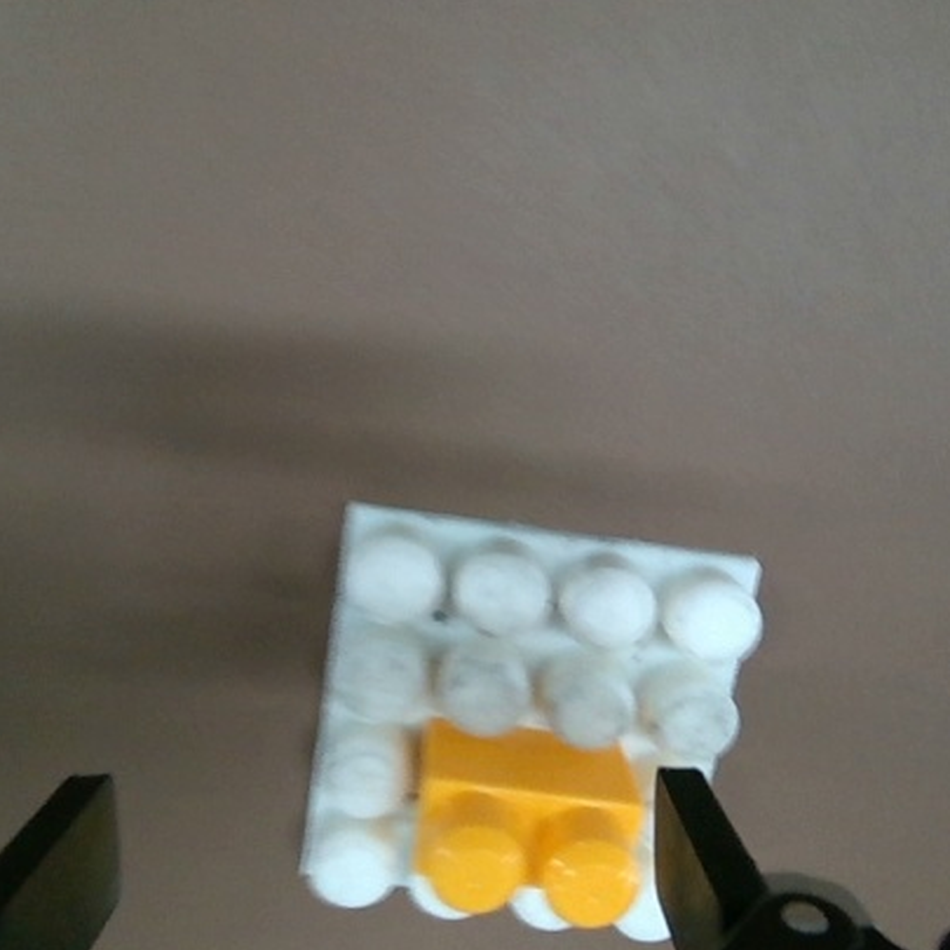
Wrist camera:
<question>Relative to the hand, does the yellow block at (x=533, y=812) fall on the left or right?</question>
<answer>Relative to the gripper, the yellow block at (x=533, y=812) is on the right.</answer>
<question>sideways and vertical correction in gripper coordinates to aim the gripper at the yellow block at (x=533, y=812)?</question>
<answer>In the gripper's frame, pointing the fingers straight at the yellow block at (x=533, y=812) calls for a shift of 1 in right and 2 in down.</answer>
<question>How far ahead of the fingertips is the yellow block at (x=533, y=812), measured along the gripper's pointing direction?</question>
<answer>The remaining forward travel before the fingers are even with the yellow block at (x=533, y=812) is 3 in.</answer>
